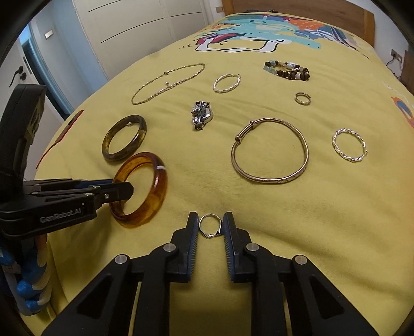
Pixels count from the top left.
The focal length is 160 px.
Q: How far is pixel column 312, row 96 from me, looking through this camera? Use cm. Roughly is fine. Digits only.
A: 15
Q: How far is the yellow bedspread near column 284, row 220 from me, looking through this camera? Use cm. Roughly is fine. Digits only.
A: 9
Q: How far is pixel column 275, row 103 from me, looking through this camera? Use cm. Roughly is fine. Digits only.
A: 15
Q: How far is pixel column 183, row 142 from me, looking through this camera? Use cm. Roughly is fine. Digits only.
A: 15
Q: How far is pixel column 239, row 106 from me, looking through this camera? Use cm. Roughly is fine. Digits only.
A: 16
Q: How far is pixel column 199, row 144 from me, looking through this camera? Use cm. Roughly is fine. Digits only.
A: 15
